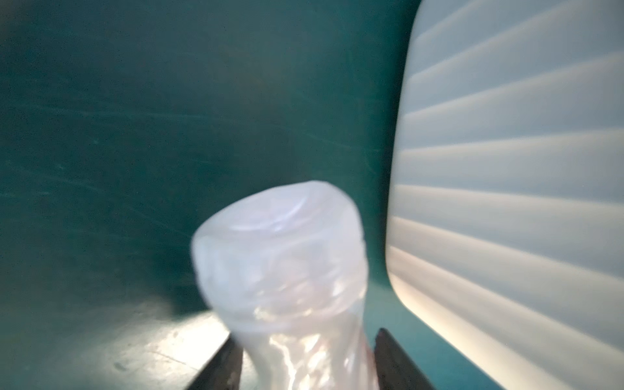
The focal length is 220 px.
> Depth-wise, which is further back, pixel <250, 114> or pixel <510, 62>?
Pixel <250, 114> is deeper.
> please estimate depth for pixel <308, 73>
Looks like 4.0 in.
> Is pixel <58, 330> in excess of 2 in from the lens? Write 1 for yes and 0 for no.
1
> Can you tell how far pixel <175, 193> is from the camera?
Depth: 3.5 in.
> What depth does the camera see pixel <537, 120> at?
Maybe 2.5 in.
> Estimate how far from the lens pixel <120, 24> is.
The depth is 2.9 in.
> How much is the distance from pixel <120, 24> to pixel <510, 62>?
approx 5.0 in
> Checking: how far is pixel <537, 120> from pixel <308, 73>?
Straight line: 3.3 in.
